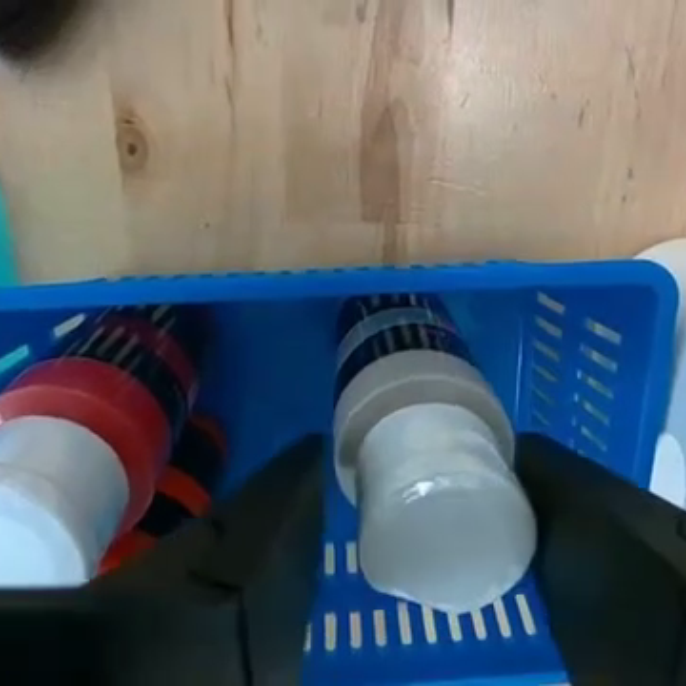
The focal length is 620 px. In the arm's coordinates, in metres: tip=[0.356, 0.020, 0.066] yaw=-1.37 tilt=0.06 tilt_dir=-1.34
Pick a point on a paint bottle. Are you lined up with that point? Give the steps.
Paint bottle: pixel (429, 484)
Where the gripper would land: (426, 456)
Offset right in the picture ≈ -0.003 m
Offset up in the picture ≈ 0.008 m (as if seen from straight overhead; perspective puts the point's pixel below the landing spot)
Picture right, in the arm's axes = (cos(yaw), sin(yaw)) = (cos(-1.37), sin(-1.37)) = (0.199, -0.980)
Picture up, in the arm's axes = (-sin(yaw), cos(yaw)) = (0.980, 0.199)
Move = offset right · picture right + offset up · picture up = -0.003 · (0.199, -0.980) + 0.008 · (0.980, 0.199) = (0.007, 0.005) m
Goal = tip + move = (0.356, 0.020) + (0.007, 0.005) = (0.363, 0.025) m
Distance to move = √(0.007² + 0.005²) = 0.009 m
Lined up (within 0.02 m)? 0.009 < 0.02, so yes
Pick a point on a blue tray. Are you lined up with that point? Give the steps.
Blue tray: pixel (564, 324)
Where the gripper would land: (426, 456)
Offset right in the picture ≈ 0.045 m
Offset up in the picture ≈ 0.006 m
Picture right, in the arm's axes = (cos(yaw), sin(yaw)) = (cos(-1.37), sin(-1.37)) = (0.199, -0.980)
Picture up, in the arm's axes = (-sin(yaw), cos(yaw)) = (0.980, 0.199)
Move = offset right · picture right + offset up · picture up = 0.045 · (0.199, -0.980) + 0.006 · (0.980, 0.199) = (0.015, -0.043) m
Goal = tip + move = (0.356, 0.020) + (0.015, -0.043) = (0.371, -0.023) m
Distance to move = √(0.015² + (-0.043)²) = 0.046 m
Lined up (within 0.02 m)? 0.046 ≥ 0.02, so no
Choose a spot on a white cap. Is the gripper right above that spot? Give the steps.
White cap: pixel (10, 524)
Where the gripper would land: (426, 456)
Offset right in the picture ≈ -0.060 m
Offset up in the picture ≈ 0.004 m
Picture right, in the arm's axes = (cos(yaw), sin(yaw)) = (cos(-1.37), sin(-1.37)) = (0.199, -0.980)
Picture up, in the arm's axes = (-sin(yaw), cos(yaw)) = (0.980, 0.199)
Move = offset right · picture right + offset up · picture up = -0.060 · (0.199, -0.980) + 0.004 · (0.980, 0.199) = (-0.008, 0.060) m
Goal = tip + move = (0.356, 0.020) + (-0.008, 0.060) = (0.348, 0.080) m
Distance to move = √((-0.008)² + 0.060²) = 0.061 m
Lined up (within 0.02 m)? 0.061 ≥ 0.02, so no
